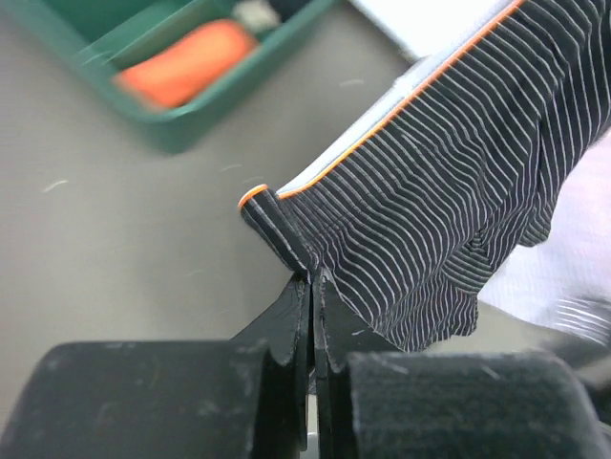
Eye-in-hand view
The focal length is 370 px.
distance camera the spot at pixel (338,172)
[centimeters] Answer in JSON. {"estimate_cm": 17.2}
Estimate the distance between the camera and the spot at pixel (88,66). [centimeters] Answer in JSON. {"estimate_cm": 22.0}
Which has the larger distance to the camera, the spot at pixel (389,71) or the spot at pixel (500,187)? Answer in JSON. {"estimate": "spot at pixel (389,71)"}
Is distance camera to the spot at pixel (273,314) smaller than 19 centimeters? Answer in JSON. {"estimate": true}
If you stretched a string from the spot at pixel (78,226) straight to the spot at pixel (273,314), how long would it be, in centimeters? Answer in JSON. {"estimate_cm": 23.6}
